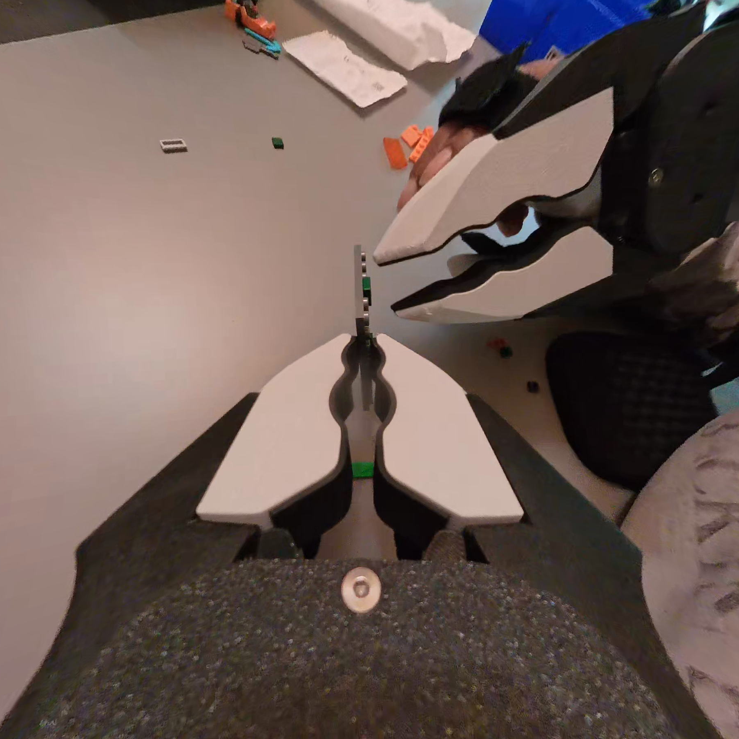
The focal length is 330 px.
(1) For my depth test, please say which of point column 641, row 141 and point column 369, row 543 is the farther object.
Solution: point column 369, row 543
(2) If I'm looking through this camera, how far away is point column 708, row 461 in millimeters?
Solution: 219
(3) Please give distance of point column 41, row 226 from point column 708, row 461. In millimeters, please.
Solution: 429
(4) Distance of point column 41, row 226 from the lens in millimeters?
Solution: 178
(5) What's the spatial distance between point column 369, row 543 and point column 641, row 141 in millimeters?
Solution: 208
